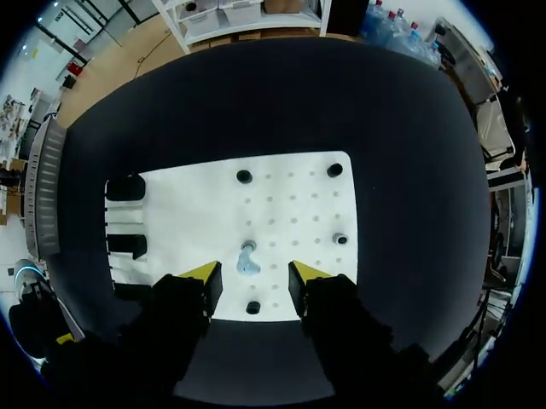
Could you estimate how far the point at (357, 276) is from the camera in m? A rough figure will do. ~0.15 m
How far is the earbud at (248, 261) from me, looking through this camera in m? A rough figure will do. ~0.13 m
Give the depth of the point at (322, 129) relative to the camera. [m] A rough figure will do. ~0.16 m
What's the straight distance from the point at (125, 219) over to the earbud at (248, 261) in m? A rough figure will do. ~0.16 m
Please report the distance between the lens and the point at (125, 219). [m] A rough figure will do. ~0.17 m
